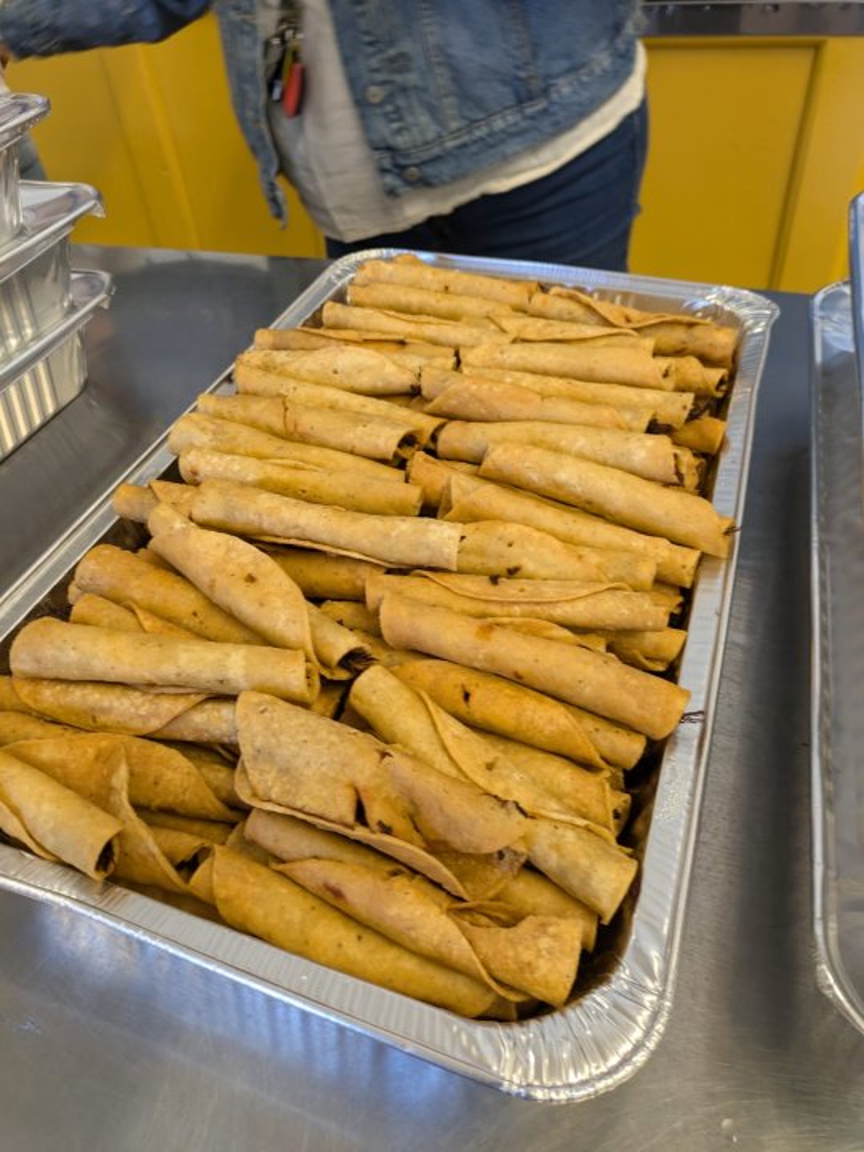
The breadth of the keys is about 0.1 feet.
